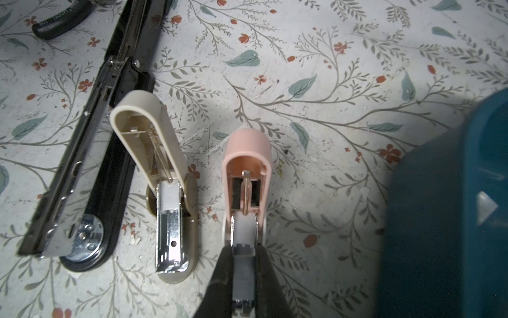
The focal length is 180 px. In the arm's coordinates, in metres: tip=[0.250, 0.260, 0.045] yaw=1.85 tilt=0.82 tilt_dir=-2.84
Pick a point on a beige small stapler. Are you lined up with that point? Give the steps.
Beige small stapler: pixel (141, 125)
Where the gripper would land if it went straight down: (244, 248)
Gap right in the picture ~ -0.048 m
Gap up in the picture ~ 0.058 m
Picture right, in the arm's axes = (cos(yaw), sin(yaw)) = (cos(1.85), sin(1.85)) = (-0.276, 0.961)
Picture up, in the arm's axes = (-sin(yaw), cos(yaw)) = (-0.961, -0.276)
Move = gap right * picture right + gap up * picture up = -0.048 * (-0.276, 0.961) + 0.058 * (-0.961, -0.276) = (-0.042, -0.062) m
Goal = tip + move = (0.250, 0.260) + (-0.042, -0.062) = (0.208, 0.198) m
Length of the move = sqrt((-0.042)**2 + (-0.062)**2) = 0.075 m
Lined up (within 0.02 m)? 0.075 >= 0.02, so no
